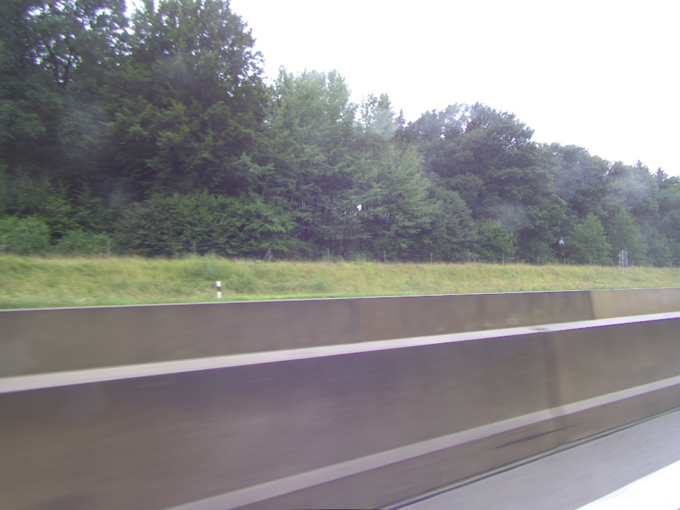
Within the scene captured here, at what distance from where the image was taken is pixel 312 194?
142ft

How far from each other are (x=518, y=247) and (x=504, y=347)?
2491 inches

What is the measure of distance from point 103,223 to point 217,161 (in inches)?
438

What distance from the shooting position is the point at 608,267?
163ft

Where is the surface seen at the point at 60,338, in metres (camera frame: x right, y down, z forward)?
(-2.80, 0.80, 4.21)

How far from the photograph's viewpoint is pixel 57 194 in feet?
117

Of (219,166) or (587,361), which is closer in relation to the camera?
(587,361)

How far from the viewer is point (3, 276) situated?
20639 mm

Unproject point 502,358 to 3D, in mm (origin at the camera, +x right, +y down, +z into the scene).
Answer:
(1246, 757, 3185)

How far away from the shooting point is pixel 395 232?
162 ft

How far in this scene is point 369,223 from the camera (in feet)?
160

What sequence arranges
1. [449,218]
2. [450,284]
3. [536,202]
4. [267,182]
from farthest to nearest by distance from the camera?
[536,202], [449,218], [267,182], [450,284]

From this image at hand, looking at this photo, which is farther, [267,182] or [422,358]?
[267,182]

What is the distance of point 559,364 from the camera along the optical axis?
3.58 metres

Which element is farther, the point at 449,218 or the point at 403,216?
the point at 449,218

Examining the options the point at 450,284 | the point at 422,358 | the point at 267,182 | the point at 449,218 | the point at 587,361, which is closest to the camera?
the point at 422,358

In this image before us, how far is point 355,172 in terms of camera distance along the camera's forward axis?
42.7 meters

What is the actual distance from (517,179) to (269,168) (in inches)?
1495

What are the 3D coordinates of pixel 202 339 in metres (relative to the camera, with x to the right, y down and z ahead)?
(-1.62, 0.95, 4.92)

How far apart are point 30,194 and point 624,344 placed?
43.8 metres

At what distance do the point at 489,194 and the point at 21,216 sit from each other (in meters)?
54.6

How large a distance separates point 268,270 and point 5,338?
962 inches

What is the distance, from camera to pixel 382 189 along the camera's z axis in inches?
1786
